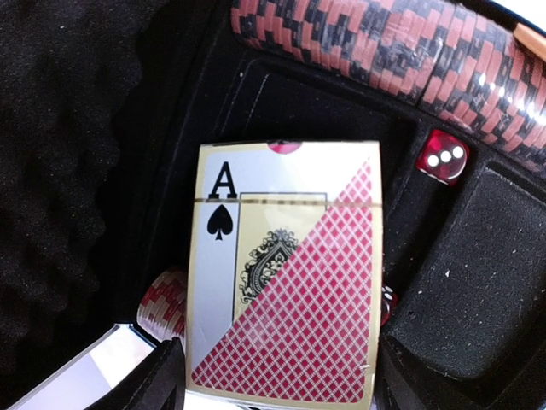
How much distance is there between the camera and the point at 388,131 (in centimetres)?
10.7

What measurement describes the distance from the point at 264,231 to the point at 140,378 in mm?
59

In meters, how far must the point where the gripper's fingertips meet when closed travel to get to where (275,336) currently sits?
0.009

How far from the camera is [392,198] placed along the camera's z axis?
0.344 ft

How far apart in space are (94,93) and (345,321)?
0.113 m

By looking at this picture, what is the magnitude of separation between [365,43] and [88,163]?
10.6 centimetres

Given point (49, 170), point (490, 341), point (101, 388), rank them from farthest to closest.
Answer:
point (101, 388)
point (490, 341)
point (49, 170)

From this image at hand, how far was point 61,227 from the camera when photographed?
0.100 m

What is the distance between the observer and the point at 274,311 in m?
0.093

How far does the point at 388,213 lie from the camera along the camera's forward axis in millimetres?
108

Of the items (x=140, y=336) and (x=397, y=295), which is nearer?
(x=397, y=295)

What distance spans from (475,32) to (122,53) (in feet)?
0.379

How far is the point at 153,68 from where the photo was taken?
101 millimetres

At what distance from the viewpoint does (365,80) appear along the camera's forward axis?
0.089 meters

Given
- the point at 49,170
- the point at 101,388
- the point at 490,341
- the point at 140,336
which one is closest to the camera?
the point at 49,170

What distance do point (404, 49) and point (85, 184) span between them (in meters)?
0.122

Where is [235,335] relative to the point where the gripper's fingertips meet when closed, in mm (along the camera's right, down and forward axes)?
(-14, -7, 0)

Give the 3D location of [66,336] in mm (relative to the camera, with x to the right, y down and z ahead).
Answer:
(-102, 64, 114)

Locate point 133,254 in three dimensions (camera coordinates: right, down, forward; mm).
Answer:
(-62, 22, 122)

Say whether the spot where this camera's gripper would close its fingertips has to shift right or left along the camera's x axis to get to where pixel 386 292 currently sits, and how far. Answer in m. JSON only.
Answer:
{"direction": "right", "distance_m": 0.043}

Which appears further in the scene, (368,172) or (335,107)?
(335,107)

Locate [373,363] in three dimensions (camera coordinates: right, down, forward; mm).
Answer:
(31, 50, 82)

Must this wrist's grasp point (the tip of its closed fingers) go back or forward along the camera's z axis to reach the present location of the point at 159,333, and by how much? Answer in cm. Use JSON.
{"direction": "forward", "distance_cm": 2.6}

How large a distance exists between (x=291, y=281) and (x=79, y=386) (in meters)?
0.277

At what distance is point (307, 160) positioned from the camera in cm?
9.8

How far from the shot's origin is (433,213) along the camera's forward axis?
0.106 metres
